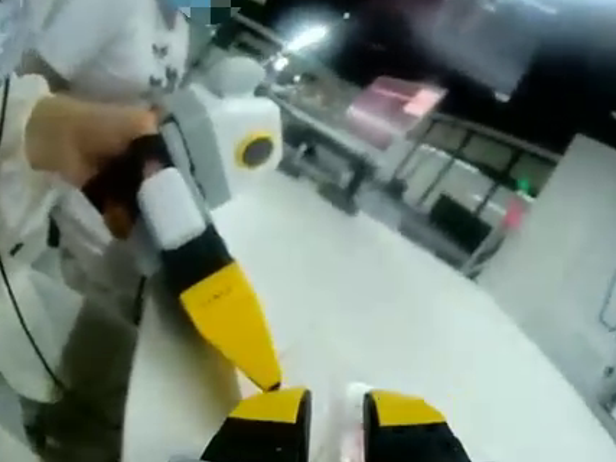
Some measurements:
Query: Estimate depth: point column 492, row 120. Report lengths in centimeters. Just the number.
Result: 396
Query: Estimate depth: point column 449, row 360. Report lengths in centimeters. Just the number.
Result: 30
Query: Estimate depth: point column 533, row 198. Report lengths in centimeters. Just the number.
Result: 330
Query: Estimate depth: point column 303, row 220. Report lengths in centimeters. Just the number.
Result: 43
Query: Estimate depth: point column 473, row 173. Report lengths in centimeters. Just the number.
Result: 412
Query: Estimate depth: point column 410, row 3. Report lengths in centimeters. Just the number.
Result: 70
